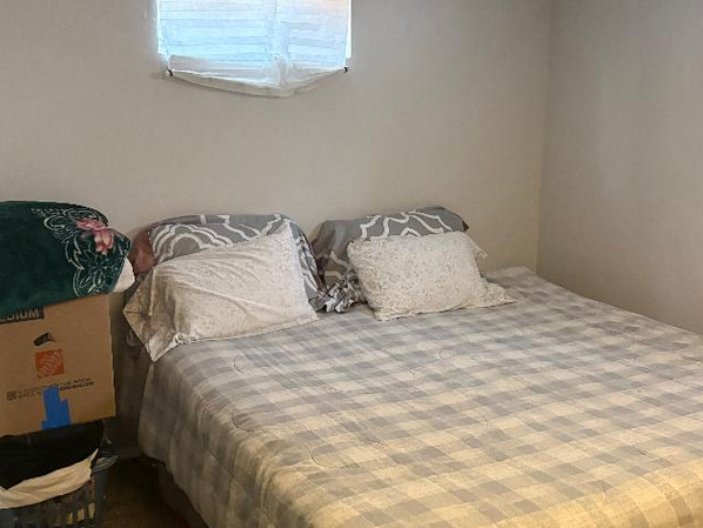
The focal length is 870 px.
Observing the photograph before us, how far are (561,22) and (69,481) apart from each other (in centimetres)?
282

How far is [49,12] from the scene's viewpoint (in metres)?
3.08

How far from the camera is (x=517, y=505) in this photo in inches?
76.8

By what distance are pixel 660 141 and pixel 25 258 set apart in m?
2.41

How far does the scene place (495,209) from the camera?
4096 millimetres

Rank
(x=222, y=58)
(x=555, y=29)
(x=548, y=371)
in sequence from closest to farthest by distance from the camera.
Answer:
(x=548, y=371) < (x=222, y=58) < (x=555, y=29)

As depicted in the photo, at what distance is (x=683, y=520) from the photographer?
1.99m

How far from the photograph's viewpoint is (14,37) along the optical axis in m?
3.05

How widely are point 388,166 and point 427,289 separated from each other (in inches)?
25.7

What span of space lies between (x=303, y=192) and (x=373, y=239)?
0.35 meters

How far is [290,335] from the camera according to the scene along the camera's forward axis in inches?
124

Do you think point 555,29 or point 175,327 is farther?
point 555,29

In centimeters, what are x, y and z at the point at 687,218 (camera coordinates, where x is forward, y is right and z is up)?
(338, 132, 18)

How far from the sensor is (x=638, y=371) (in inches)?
111

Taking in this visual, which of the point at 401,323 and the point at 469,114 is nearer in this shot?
the point at 401,323

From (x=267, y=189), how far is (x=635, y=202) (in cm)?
153

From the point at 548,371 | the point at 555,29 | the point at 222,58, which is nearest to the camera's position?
the point at 548,371

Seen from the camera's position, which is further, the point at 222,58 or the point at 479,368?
the point at 222,58

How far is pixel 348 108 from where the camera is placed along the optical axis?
12.0 feet

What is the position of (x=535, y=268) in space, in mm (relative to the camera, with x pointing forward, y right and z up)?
(4276, 906, -22)

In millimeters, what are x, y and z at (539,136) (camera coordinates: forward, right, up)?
(4117, 893, 605)

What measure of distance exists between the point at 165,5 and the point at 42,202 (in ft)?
2.80

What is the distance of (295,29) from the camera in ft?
11.4
